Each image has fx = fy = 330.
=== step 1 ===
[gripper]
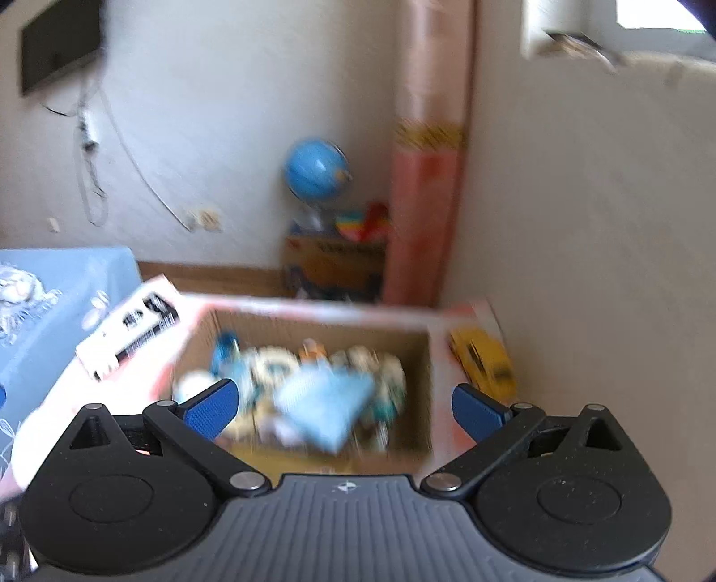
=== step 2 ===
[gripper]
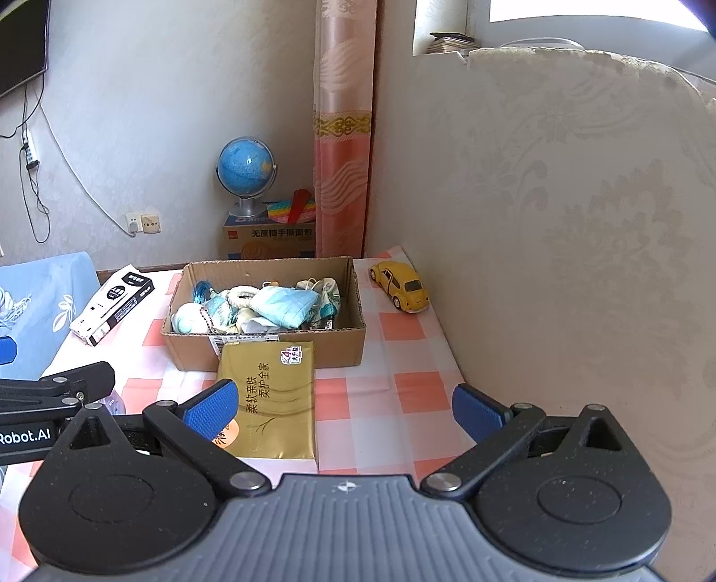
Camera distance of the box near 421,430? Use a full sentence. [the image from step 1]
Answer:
Along the camera's viewing axis, the box near 421,430 is 9.8in out.
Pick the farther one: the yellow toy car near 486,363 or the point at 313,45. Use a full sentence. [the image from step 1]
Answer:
Between the yellow toy car near 486,363 and the point at 313,45, the greater distance from the camera belongs to the point at 313,45.
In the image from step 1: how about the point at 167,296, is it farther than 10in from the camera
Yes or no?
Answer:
Yes
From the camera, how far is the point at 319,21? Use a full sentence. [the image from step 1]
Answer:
Seen from the camera, the point at 319,21 lies at a depth of 30.6in.
